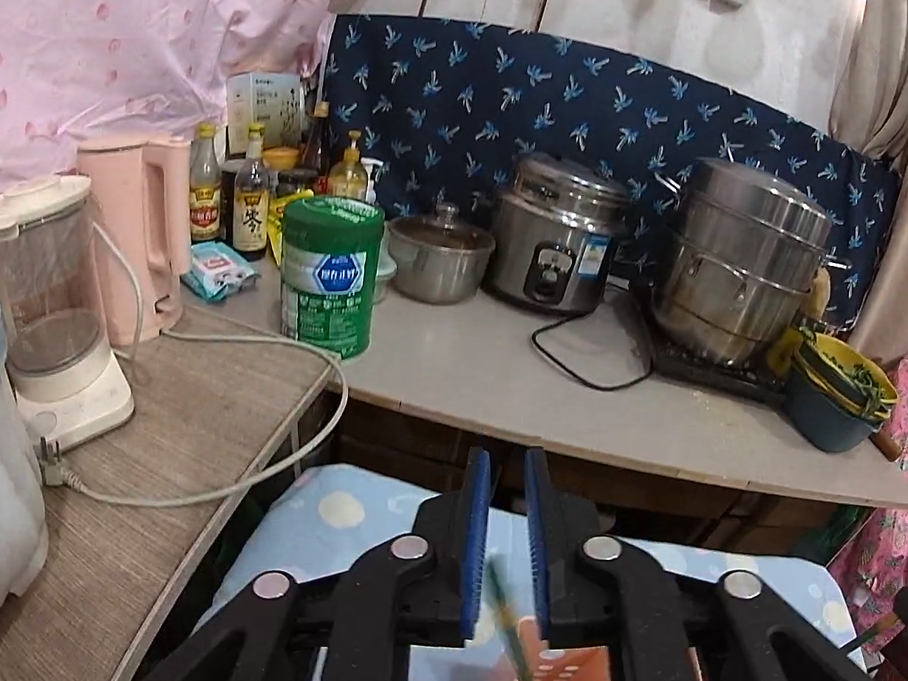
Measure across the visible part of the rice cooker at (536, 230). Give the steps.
Actual size ~ 22.6 cm
Opposite edges: (494, 215), (613, 257)
Apparent size = sqrt((613 - 494)**2 + (257 - 215)**2) = 126 px
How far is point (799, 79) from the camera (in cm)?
86.1
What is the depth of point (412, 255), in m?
0.724
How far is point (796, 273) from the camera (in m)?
0.637
